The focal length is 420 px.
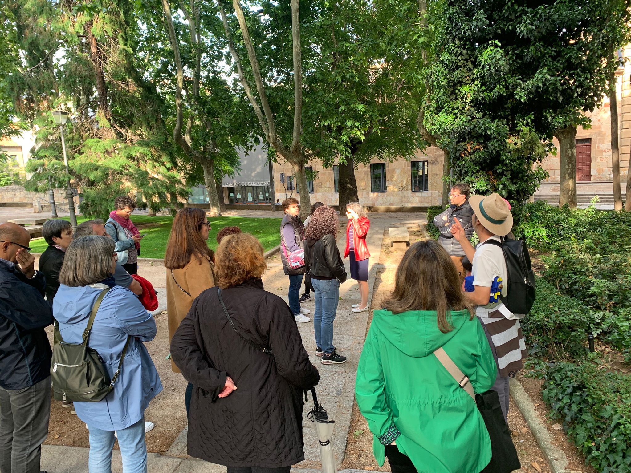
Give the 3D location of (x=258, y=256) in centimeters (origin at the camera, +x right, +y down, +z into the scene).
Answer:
(-34, 12, 249)

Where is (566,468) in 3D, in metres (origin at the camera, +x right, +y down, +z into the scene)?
(1.86, 1.72, 3.10)

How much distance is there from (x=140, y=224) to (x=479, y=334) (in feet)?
69.5

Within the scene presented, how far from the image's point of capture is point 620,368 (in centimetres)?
460

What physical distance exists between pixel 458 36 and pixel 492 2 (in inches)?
31.5

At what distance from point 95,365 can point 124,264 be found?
3.85 meters

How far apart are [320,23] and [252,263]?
43.3ft

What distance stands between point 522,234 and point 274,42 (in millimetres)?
12356

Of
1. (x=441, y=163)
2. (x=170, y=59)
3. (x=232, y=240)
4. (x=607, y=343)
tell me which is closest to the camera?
(x=232, y=240)

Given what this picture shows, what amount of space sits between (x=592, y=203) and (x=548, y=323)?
29.9ft

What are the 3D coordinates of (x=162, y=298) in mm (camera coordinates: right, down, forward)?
(-3022, 1227, 8266)

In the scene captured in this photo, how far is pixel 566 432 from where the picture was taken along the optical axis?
11.3 ft

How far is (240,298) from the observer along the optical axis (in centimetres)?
228

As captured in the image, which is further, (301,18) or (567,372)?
(301,18)

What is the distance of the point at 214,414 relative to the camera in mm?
2283

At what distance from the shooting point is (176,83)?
1923 centimetres

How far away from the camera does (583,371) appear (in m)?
3.88

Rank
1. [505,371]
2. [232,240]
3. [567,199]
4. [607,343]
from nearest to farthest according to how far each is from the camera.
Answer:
[232,240]
[505,371]
[607,343]
[567,199]

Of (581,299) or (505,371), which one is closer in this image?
(505,371)

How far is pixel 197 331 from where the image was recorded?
2336mm

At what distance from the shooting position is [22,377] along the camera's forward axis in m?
2.85

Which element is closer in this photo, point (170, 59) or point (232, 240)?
point (232, 240)

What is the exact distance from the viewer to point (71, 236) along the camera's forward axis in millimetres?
4262
